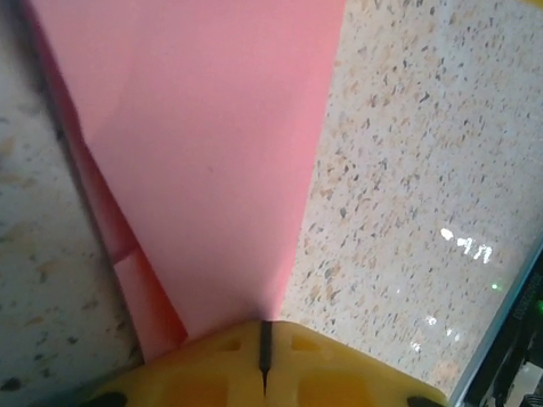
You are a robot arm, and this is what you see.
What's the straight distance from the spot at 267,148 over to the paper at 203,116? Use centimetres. 1.6 centimetres
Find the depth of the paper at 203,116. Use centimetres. 6.6 centimetres
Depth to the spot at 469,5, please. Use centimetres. 12.5 centimetres
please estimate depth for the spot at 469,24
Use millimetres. 129 millimetres
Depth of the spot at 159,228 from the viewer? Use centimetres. 6.7 centimetres
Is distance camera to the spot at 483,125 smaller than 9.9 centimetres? nope
